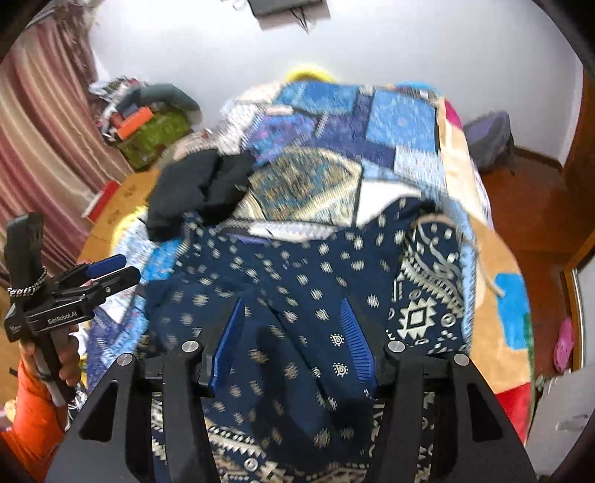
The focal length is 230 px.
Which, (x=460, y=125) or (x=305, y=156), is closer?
(x=305, y=156)

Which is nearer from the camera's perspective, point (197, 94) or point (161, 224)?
point (161, 224)

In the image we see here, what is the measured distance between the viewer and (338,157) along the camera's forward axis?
364mm

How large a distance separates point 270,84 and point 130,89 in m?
1.27

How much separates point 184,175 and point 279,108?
33.9 cm

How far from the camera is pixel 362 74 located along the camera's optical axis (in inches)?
40.46

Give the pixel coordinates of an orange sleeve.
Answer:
(29, 420)

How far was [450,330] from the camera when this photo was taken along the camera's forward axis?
0.458 feet

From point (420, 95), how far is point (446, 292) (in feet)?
2.10

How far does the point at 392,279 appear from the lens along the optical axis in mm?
205

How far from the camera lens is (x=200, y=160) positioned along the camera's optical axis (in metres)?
0.52

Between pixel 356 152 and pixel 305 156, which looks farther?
pixel 356 152

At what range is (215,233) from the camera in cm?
32.4

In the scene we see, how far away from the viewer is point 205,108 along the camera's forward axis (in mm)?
1440

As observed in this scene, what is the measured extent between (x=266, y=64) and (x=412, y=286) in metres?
1.50

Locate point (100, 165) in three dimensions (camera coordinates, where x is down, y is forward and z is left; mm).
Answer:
(-627, 1247, 1479)

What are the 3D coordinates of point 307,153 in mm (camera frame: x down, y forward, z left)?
(-168, 390, -31)

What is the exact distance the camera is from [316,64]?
1046 mm
